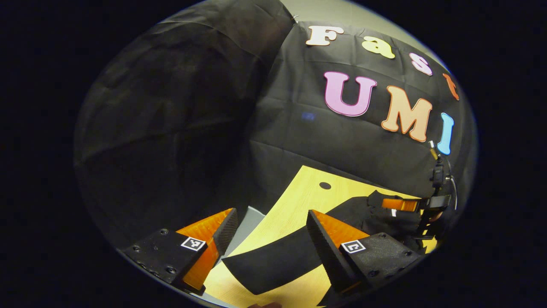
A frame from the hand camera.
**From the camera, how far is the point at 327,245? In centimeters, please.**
Close to 7.1cm.

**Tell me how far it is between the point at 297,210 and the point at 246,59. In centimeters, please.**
70.5cm

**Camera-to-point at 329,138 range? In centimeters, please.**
Around 74.0cm.

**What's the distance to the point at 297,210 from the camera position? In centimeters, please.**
Its depth is about 34.7cm.

